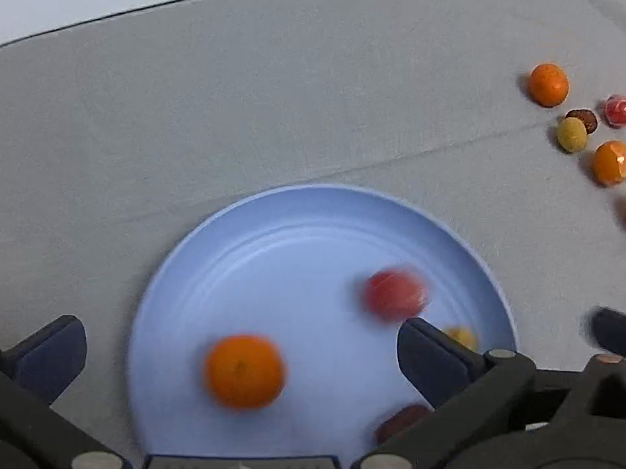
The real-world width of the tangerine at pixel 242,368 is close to 4 cm.
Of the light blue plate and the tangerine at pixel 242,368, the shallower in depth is the tangerine.
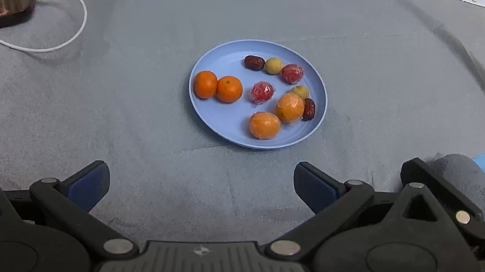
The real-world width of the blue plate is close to 20 cm.
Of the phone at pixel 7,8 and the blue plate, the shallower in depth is the phone.
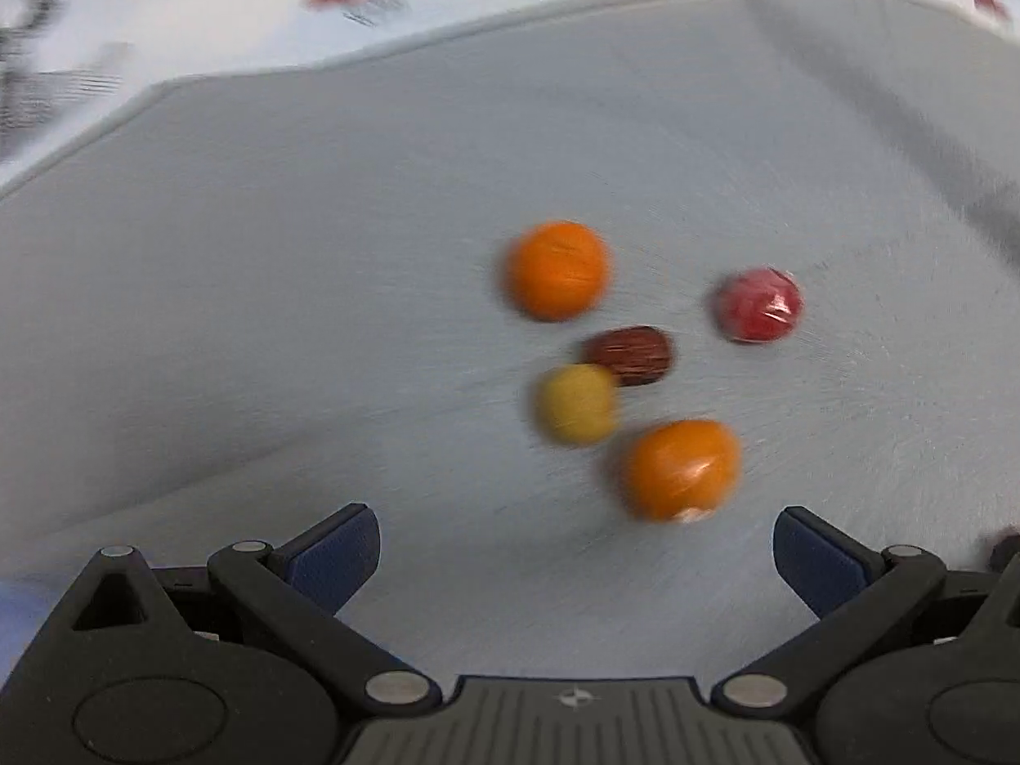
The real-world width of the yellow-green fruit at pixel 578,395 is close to 3 cm.
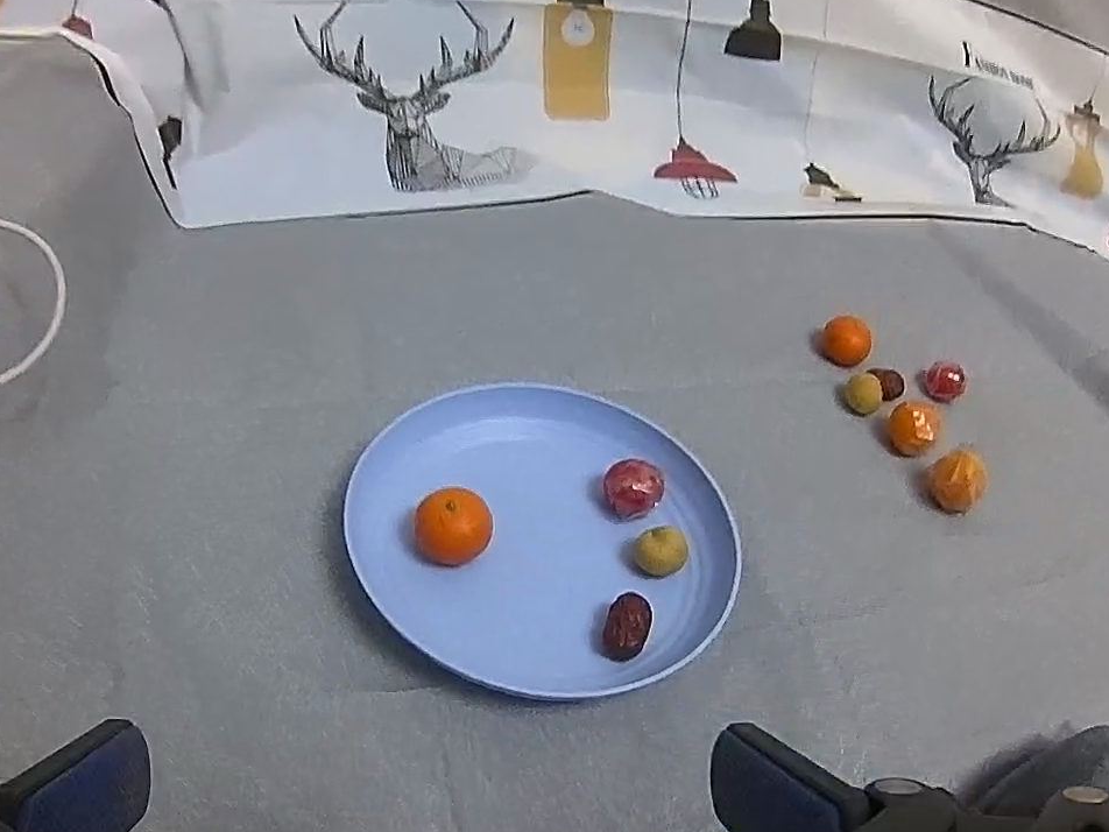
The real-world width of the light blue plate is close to 20 cm.
